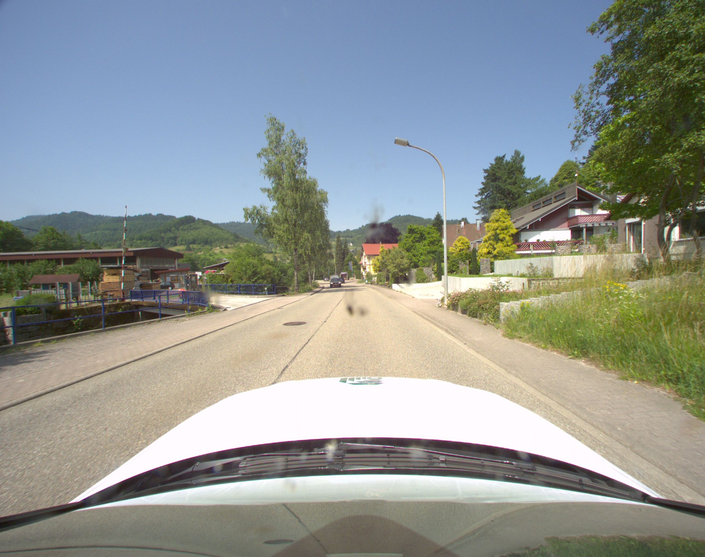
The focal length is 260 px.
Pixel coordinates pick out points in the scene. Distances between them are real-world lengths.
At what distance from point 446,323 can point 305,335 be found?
417 cm

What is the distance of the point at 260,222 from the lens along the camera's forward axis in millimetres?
25346

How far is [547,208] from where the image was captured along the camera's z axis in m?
32.0

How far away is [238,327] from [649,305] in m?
10.2

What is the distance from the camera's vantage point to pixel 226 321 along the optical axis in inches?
407

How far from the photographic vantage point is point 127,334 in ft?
28.1

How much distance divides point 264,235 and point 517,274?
73.8 ft

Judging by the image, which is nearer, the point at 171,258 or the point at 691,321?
the point at 691,321

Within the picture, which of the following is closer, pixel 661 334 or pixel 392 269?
pixel 661 334

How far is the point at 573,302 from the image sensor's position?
619cm

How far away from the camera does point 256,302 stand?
63.5ft

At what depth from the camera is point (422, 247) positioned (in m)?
38.7

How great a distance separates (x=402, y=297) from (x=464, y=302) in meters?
9.57

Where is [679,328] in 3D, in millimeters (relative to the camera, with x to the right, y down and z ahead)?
(4606, 726, 3779)

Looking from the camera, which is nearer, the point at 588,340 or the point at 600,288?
the point at 588,340

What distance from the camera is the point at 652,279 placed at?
646 cm

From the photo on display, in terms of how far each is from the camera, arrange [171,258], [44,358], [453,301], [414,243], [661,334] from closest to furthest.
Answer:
1. [661,334]
2. [44,358]
3. [453,301]
4. [414,243]
5. [171,258]

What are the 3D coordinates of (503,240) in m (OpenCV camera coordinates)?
(15.98, -3.90, 28.97)

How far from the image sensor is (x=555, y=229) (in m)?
30.4

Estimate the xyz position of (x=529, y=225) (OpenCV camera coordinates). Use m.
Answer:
(19.39, -5.76, 29.79)

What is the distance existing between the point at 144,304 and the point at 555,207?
4015 centimetres

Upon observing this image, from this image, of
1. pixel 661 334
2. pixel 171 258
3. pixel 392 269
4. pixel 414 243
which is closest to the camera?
pixel 661 334

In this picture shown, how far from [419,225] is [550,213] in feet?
54.3
